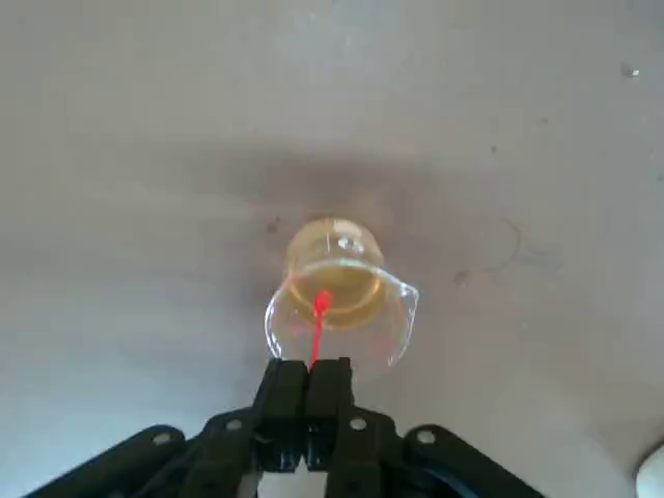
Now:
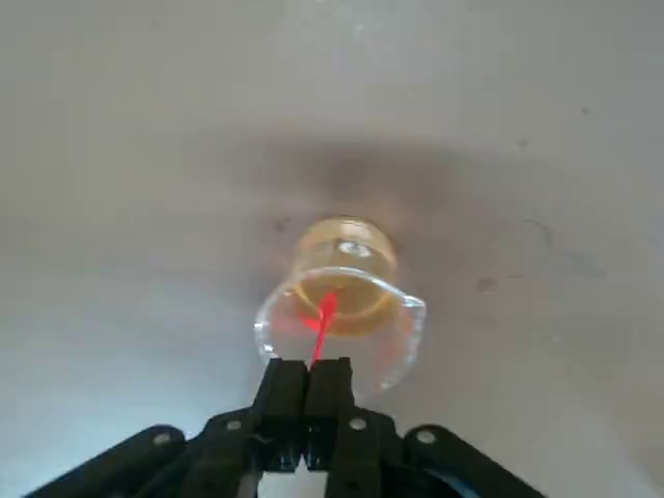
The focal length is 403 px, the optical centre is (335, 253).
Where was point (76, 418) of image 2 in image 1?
[59, 433]
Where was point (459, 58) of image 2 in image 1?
[435, 73]
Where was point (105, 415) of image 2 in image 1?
[91, 427]
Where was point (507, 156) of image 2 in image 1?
[480, 160]
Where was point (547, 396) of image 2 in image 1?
[521, 381]
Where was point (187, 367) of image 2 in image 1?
[178, 372]
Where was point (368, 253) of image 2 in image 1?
[362, 247]
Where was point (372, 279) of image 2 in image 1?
[370, 268]
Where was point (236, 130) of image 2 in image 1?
[230, 138]
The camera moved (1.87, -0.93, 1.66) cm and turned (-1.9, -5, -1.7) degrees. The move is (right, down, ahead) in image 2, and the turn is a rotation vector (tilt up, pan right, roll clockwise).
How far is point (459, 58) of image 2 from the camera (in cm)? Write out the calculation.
Match in image 1: (435, 73)
Lens distortion: small
Corrected for the turn = (435, 73) rotated by (1.9, 5, 1.7) degrees = (481, 55)
Shift in x = 481 − 459 = 22 px
Pixels from centre = 481 − 335 = 146 px
Depth = (focal length × move right − pixels from centre × move ahead) / shift = (403 × 1.87 − 146 × 1.66) / 22 = (753.61 − 242.36) / 22 = 511.25 / 22 = 23.2 cm
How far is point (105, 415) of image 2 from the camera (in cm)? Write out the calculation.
Match in image 1: (91, 427)
Lens distortion: small
Corrected for the turn = (91, 427) rotated by (1.9, 5, 1.7) degrees = (135, 397)
Shift in x = 135 − 105 = 30 px
Pixels from centre = 135 − 335 = -200 px
Depth = (focal length × move right − pixels from centre × move ahead) / shift = (403 × 1.87 − (-200) × 1.66) / 30 = (753.61 − (-332)) / 30 = 1085.61 / 30 = 36.2 cm
